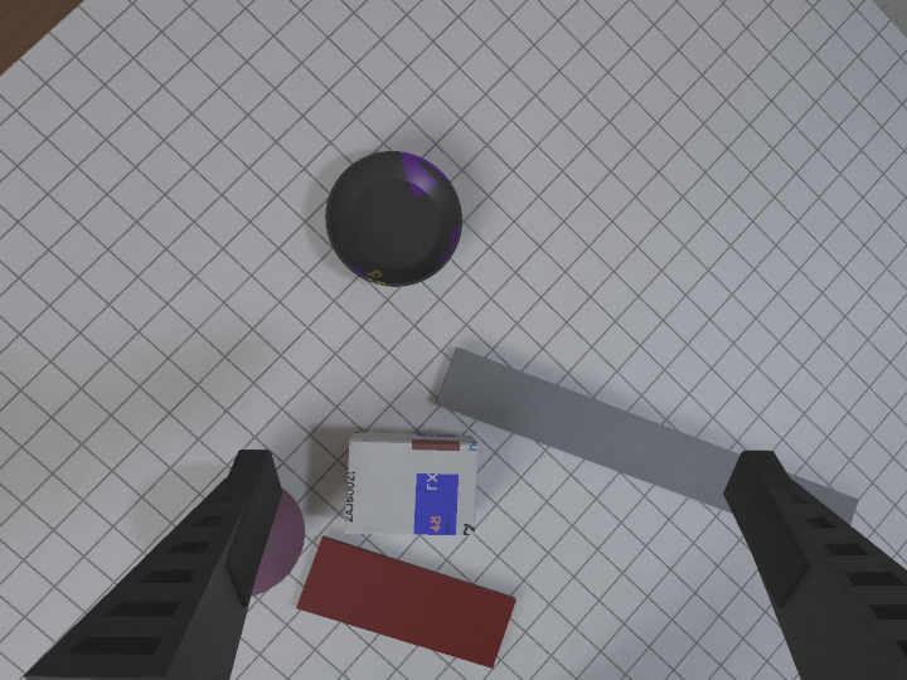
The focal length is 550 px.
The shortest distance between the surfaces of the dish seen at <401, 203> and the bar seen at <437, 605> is 112 millimetres.
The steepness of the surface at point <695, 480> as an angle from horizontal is 0°.
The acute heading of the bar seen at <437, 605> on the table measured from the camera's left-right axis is 20°.
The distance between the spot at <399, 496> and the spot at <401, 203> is 126 millimetres.
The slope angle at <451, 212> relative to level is 51°.
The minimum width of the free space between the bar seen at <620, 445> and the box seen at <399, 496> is 8 millimetres.
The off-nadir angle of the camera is 6°.
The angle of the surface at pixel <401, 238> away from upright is 90°.
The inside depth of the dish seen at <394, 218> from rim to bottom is 9 millimetres.
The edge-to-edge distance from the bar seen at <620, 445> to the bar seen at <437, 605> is 70 millimetres.
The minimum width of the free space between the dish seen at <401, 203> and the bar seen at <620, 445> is 33 millimetres.
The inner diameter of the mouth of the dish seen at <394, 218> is 55 millimetres.
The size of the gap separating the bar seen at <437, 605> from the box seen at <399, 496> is 11 millimetres.
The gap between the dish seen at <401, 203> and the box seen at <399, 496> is 64 millimetres.
